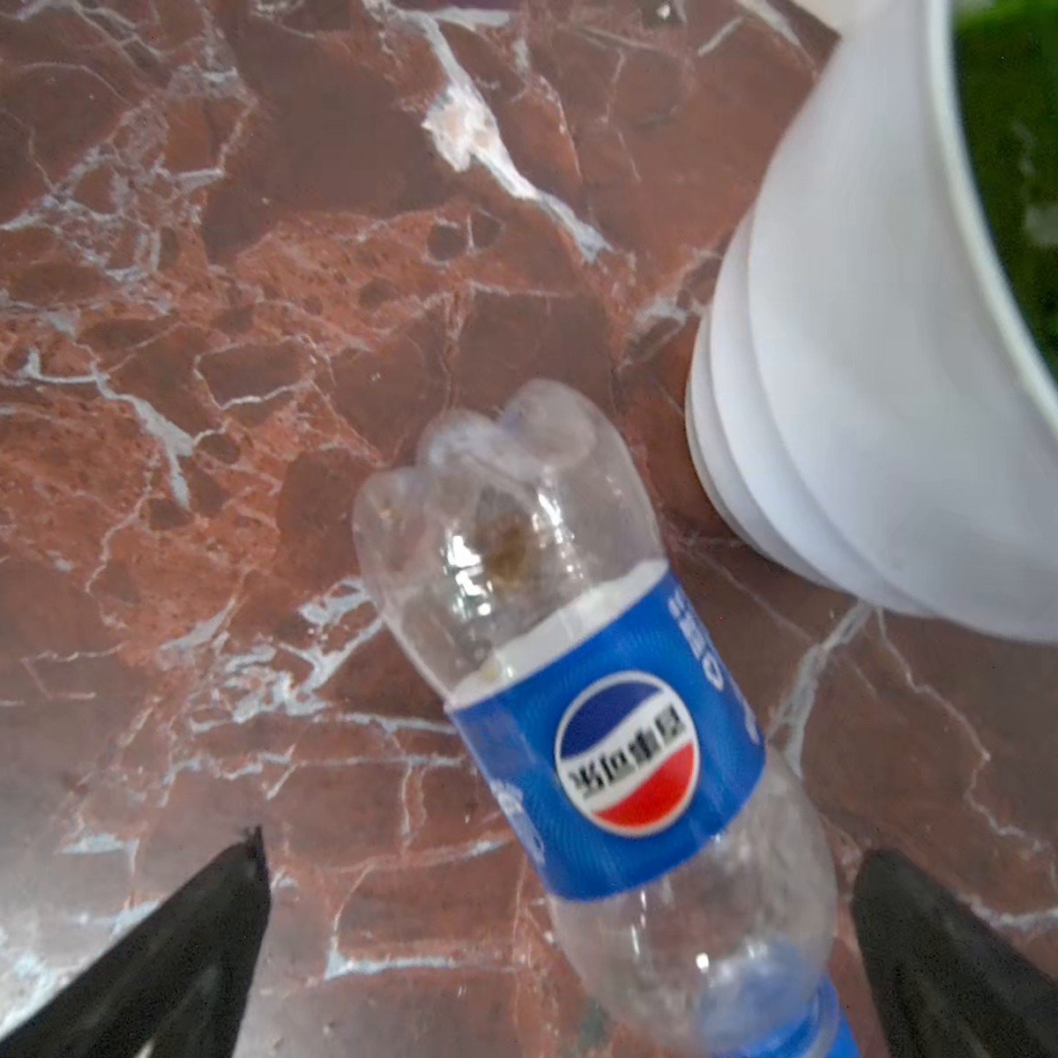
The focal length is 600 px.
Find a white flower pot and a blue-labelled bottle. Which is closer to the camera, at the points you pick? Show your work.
White flower pot: at (959, 487), depth ≈ 7.8 cm
Blue-labelled bottle: at (531, 600), depth ≈ 10.7 cm
Depths: 7.8 < 10.7
Closer: white flower pot
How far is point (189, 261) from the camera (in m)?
0.159
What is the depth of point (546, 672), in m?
0.106
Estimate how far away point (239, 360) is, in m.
0.158
